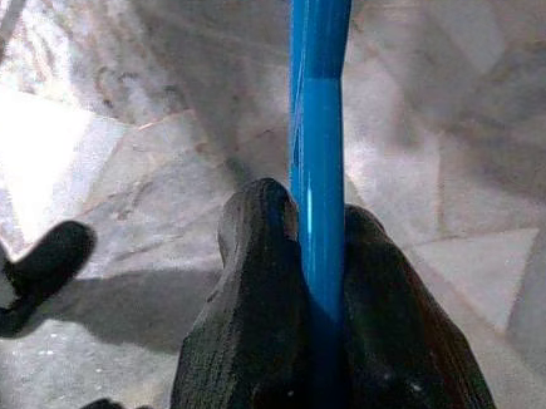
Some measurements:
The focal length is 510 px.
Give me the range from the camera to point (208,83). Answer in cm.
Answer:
I'd estimate 78.6 cm.
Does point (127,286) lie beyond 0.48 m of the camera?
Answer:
yes
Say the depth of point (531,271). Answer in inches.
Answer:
Point (531,271) sits about 28.1 in away.
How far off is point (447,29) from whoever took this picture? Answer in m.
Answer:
0.837 m from the camera.
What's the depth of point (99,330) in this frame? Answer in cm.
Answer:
68.4 cm or so.
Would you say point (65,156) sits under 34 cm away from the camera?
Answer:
no
